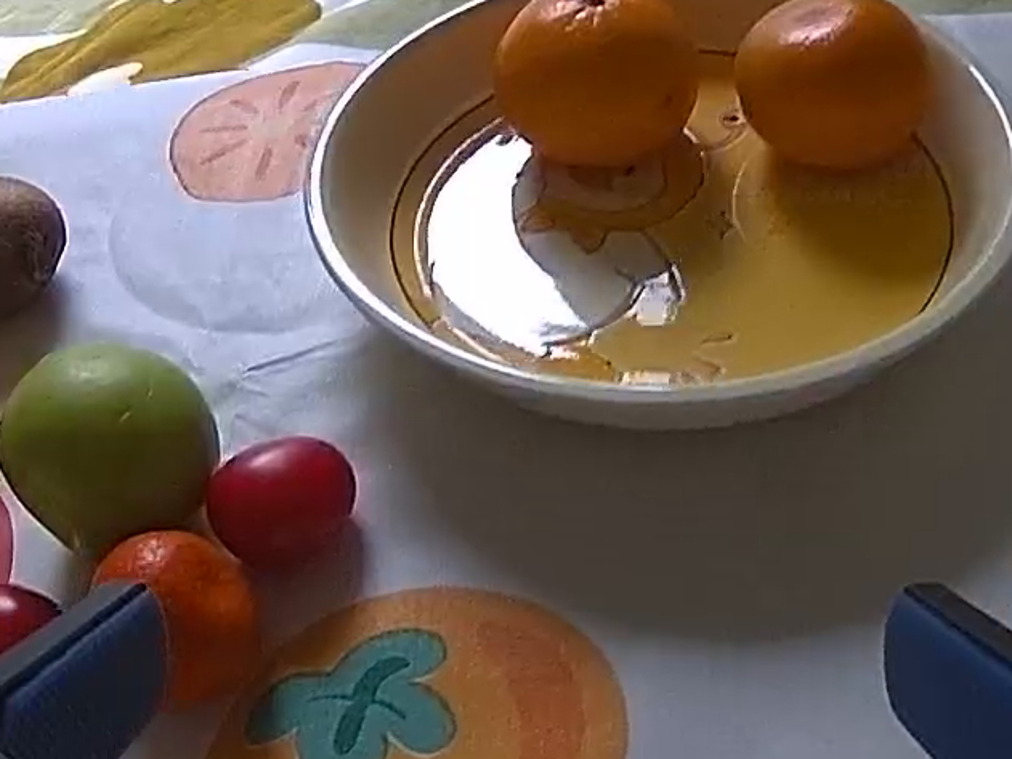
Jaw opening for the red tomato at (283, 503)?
35 mm
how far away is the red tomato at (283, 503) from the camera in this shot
264 mm
